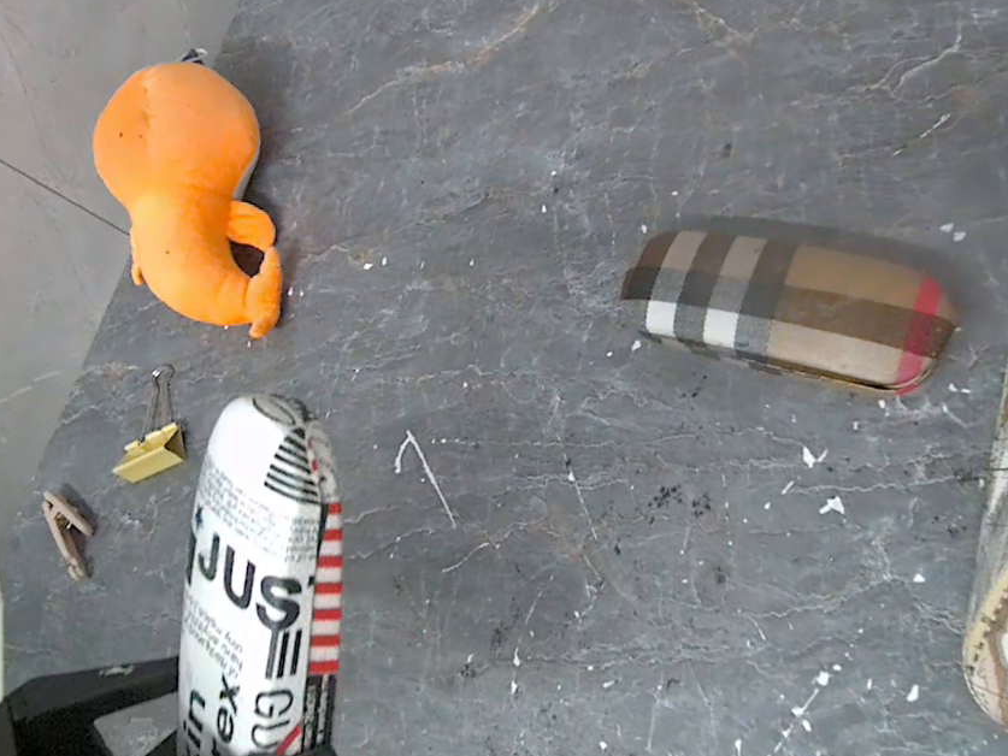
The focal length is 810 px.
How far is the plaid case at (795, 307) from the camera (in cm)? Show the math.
Actual size ~ 15.7 cm
Opposite edges: (630, 272), (948, 340)
Size in pixels = sqrt((948 - 630)**2 + (340 - 272)**2) = 325 px
Distance from the camera = focal length * actual size / size in pixels = 810 * 15.7 / 325 = 39.1 cm
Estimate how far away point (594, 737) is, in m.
0.40
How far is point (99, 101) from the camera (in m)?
0.73
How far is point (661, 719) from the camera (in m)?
0.39
